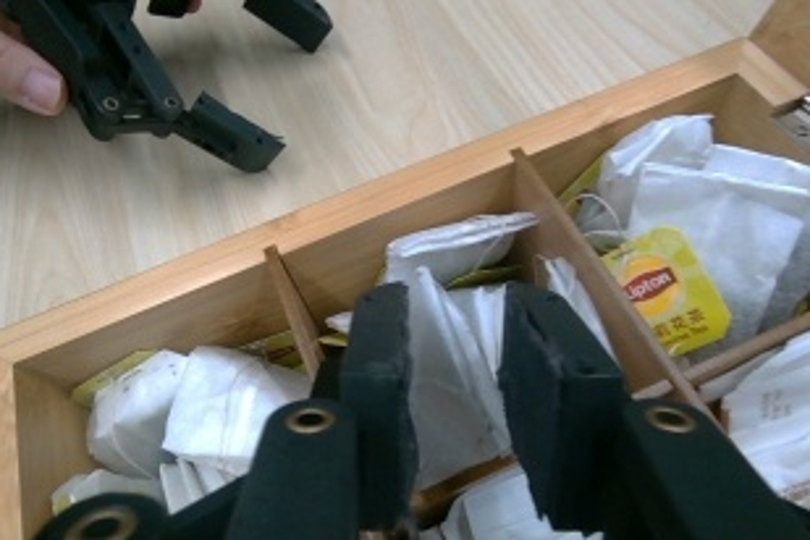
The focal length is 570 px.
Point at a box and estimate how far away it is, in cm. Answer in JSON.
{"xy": [284, 273], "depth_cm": 14.5}
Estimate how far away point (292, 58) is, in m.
0.30
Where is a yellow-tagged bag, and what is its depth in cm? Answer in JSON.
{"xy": [654, 266], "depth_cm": 14.4}
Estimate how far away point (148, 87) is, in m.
0.22
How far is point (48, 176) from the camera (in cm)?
27.3
